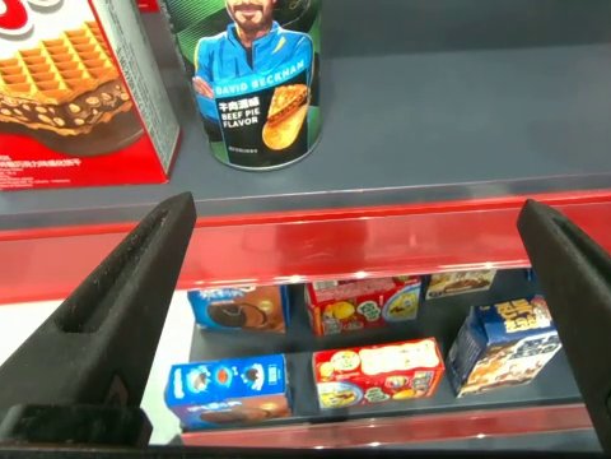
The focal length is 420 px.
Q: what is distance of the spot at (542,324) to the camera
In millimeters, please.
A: 416 millimeters
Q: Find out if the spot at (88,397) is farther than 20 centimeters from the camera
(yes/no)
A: No
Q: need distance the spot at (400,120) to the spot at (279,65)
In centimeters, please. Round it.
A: 9 centimeters
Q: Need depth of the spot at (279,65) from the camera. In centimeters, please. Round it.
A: 19 centimeters
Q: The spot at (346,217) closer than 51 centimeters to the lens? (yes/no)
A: Yes
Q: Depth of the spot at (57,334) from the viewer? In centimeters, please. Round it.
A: 8 centimeters
